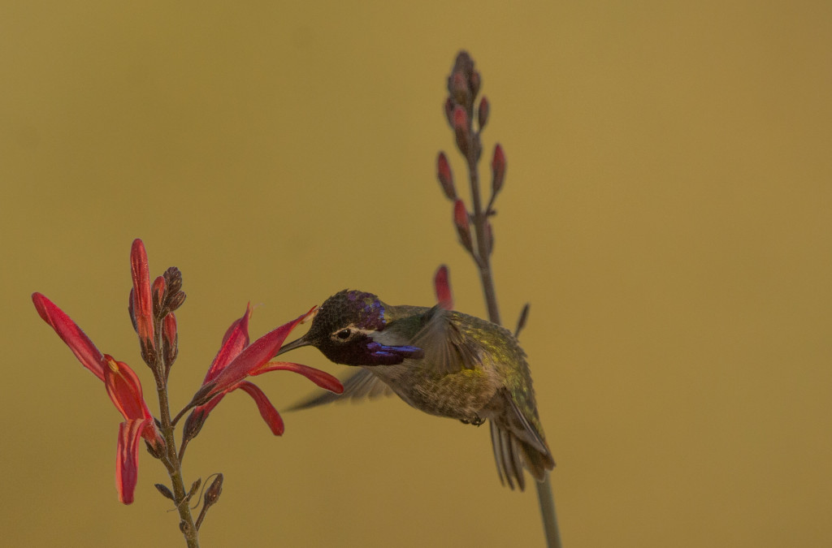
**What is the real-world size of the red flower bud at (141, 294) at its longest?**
approximately 0.024 metres

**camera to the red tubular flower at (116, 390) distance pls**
approximately 0.253 metres

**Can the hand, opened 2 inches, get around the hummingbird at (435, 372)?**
yes

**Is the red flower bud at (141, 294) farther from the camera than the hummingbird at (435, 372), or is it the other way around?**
the hummingbird

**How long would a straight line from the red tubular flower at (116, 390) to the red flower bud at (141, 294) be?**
approximately 0.021 metres

